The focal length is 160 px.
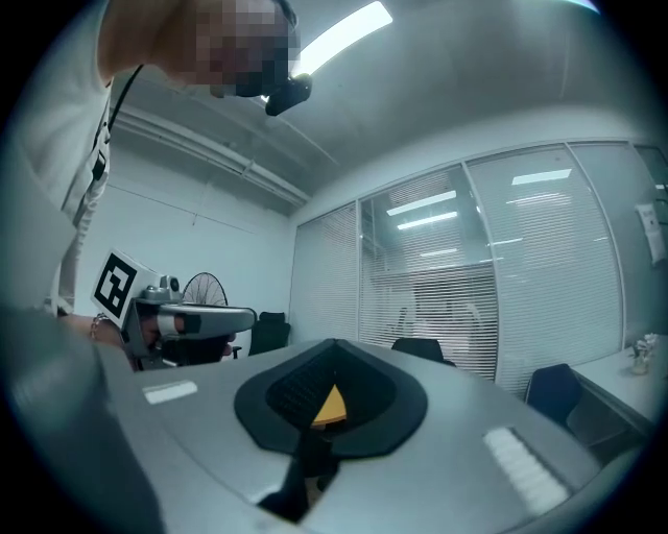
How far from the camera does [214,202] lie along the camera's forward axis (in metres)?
1.67

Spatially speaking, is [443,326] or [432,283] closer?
[443,326]

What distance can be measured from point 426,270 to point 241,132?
2.98 m

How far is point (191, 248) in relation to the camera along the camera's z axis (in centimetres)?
143.1

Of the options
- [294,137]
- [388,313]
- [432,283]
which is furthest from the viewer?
[294,137]

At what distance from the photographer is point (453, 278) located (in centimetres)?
92.5

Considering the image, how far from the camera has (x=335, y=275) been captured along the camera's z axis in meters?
1.61

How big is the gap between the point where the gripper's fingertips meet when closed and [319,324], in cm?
162.7

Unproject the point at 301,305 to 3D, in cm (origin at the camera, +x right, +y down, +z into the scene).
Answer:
(-41.2, 50.3, 187.6)

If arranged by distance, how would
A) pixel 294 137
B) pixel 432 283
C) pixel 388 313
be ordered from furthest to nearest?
pixel 294 137 > pixel 388 313 > pixel 432 283

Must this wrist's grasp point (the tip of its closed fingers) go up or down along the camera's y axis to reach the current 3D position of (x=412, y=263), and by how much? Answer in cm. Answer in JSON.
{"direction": "up", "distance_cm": 5.9}

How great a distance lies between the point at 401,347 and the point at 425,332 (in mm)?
207

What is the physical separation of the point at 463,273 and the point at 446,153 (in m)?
1.05

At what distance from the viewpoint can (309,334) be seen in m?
1.68

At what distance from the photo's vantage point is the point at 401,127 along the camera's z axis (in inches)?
54.76

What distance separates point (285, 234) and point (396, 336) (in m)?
2.07

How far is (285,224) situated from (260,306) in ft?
4.26

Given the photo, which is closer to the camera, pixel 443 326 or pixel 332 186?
pixel 443 326

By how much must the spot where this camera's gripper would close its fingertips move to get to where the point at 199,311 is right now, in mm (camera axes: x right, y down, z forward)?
(-125, -7, 17)

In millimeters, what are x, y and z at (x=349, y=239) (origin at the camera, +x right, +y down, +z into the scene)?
(147, -254, 1595)

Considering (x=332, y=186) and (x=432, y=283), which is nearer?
(x=432, y=283)

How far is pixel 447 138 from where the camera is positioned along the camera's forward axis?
1038 mm

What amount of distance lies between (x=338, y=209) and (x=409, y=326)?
1421mm

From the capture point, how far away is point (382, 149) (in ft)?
4.99

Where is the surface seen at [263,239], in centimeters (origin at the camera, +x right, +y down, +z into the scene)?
(-101.5, -35.4, 212.4)

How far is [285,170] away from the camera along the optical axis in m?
2.35

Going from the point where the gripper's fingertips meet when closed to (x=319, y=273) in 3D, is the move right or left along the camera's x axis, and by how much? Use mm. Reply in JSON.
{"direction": "left", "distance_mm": 161}
